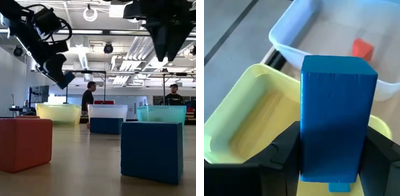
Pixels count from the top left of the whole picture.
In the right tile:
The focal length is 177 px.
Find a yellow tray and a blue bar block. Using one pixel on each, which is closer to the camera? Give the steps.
Yellow tray: pixel (234, 125), depth ≈ 24.7 cm
Blue bar block: pixel (337, 109), depth ≈ 7.1 cm
Compare the depths: 7.1 < 24.7
Closer: blue bar block
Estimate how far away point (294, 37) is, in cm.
29.3
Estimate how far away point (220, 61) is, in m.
1.533
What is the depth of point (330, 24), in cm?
30.9
